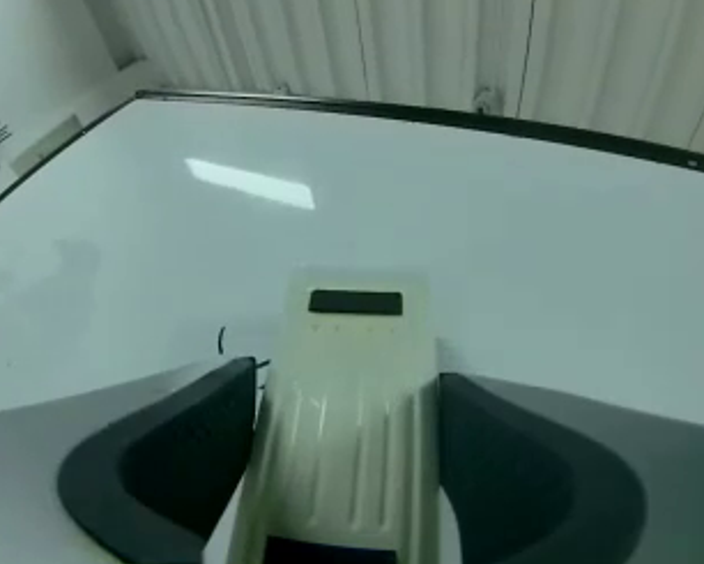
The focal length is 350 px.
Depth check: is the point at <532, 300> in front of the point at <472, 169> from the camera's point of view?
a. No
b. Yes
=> b
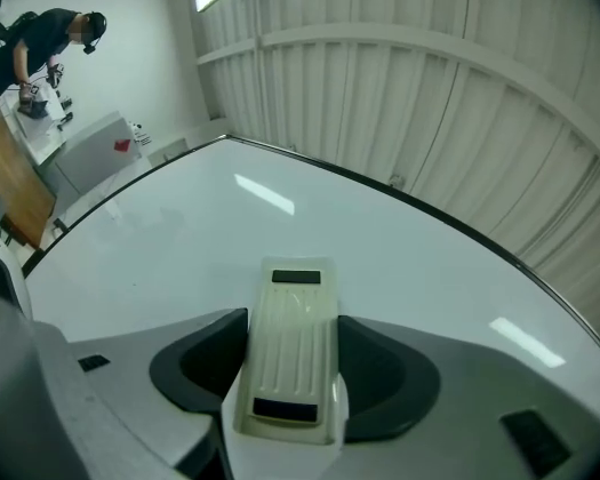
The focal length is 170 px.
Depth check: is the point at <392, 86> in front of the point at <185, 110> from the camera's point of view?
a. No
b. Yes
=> b
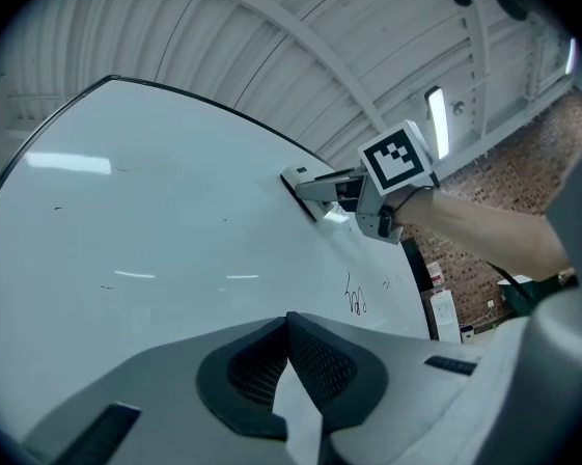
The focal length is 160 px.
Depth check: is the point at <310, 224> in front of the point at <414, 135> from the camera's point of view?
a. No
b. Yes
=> a
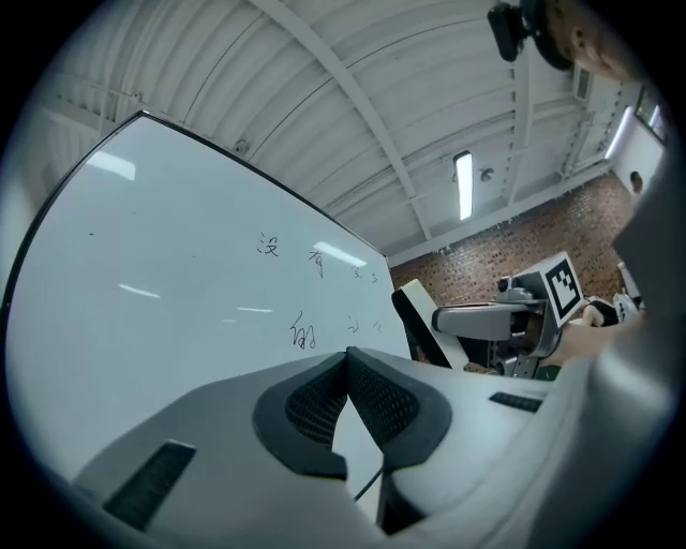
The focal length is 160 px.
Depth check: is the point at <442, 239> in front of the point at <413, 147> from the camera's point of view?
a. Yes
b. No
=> b
